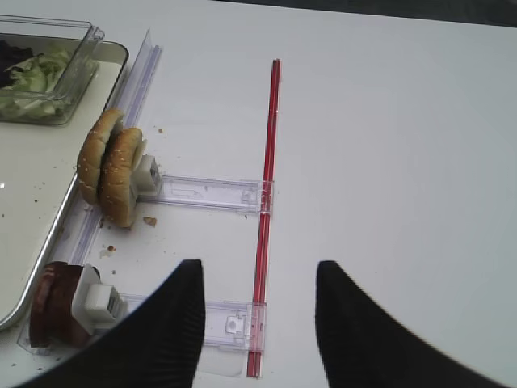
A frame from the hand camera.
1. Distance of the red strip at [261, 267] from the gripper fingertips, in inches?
The red strip at [261, 267] is 9.7 inches away.
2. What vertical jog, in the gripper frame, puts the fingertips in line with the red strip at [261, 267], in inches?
You'd move 5.2 inches down.
